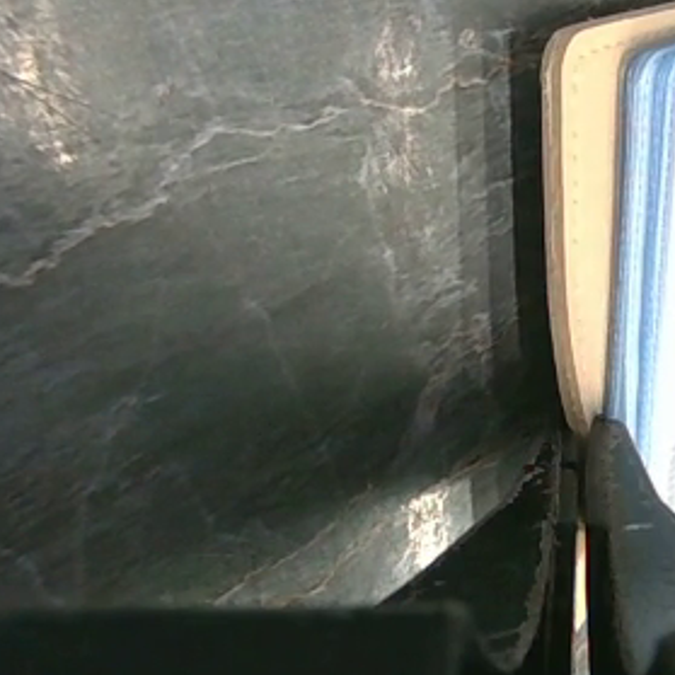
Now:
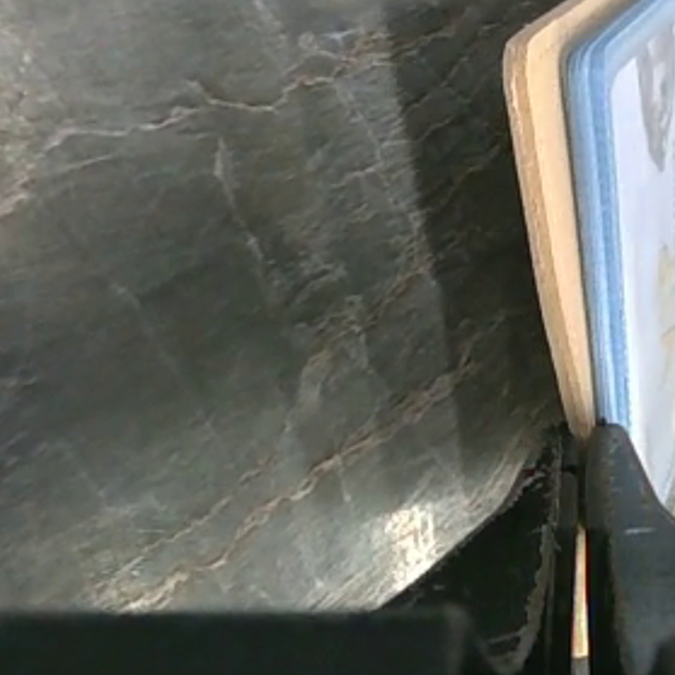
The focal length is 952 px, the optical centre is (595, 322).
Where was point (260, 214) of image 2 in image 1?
[398, 224]
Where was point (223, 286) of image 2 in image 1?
[354, 301]
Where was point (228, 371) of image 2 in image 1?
[349, 391]
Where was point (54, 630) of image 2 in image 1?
on the gripper
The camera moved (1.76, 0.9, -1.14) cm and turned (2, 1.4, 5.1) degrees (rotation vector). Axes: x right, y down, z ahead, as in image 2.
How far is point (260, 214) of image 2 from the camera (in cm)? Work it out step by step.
Same point in image 1: (398, 224)
Lens distortion: small
Corrected for the turn = (398, 224) rotated by (-2, -1.4, -5.1) degrees = (368, 276)
Parallax in x = 368 - 260 = 108 px
Pixels from centre = 368 - 595 = -227 px
Depth = (focal length * move right - pixels from centre * move ahead) / parallax = (952 * 1.76 - (-227) * (-1.14)) / 108 = (1675.52 - 258.78) / 108 = 1416.74 / 108 = 13.1 cm
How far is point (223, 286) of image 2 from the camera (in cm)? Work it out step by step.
Same point in image 1: (354, 301)
Lens distortion: small
Corrected for the turn = (354, 301) rotated by (-2, -1.4, -5.1) degrees = (330, 357)
Parallax in x = 330 - 223 = 107 px
Pixels from centre = 330 - 595 = -265 px
Depth = (focal length * move right - pixels from centre * move ahead) / parallax = (952 * 1.76 - (-265) * (-1.14)) / 107 = (1675.52 - 302.1) / 107 = 1373.42 / 107 = 12.8 cm
